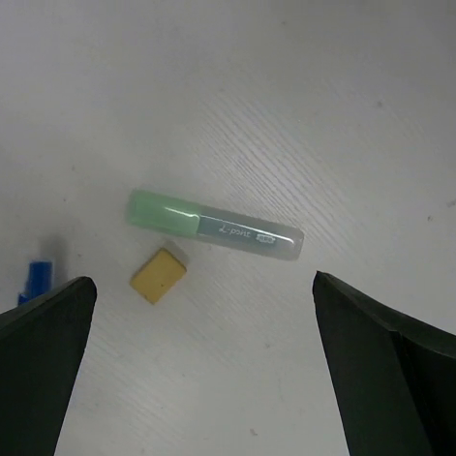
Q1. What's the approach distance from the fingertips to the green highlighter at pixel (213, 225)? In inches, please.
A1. 3.3 in.

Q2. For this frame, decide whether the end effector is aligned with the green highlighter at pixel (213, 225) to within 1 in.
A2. No.

